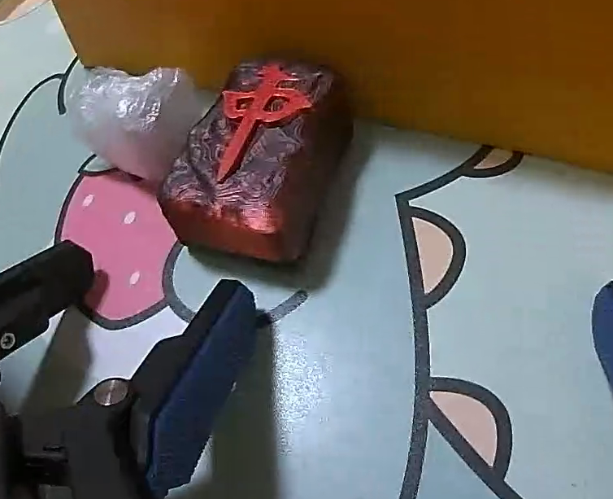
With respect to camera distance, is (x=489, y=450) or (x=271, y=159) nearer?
(x=489, y=450)

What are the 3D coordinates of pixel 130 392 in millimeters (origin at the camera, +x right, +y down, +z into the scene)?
(-32, 26, 84)

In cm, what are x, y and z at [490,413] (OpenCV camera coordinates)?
(4.0, 3.9, 10.7)

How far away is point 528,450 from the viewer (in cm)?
10.0

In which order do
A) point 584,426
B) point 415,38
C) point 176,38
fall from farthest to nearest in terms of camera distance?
1. point 176,38
2. point 415,38
3. point 584,426

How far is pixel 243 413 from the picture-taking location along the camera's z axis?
0.119 meters

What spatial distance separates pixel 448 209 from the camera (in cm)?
13.6

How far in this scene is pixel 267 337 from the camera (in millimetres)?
128

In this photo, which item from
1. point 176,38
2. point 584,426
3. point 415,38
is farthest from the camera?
point 176,38

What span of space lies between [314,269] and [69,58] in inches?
6.95

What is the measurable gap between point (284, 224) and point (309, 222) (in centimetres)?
1.4

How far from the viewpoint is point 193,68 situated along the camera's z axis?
0.171m

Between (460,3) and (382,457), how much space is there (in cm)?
10.7

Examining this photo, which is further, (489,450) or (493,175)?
(493,175)

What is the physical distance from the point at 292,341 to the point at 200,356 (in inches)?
1.34

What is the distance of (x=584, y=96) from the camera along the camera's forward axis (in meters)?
0.111

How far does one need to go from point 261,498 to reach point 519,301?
8.0 cm

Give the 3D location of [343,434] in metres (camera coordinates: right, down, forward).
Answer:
(0.007, 0.043, 0.112)

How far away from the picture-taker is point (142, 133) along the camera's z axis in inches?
5.58

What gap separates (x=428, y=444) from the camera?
106 millimetres

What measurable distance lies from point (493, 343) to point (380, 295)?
0.031 m

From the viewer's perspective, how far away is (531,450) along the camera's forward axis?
0.328ft
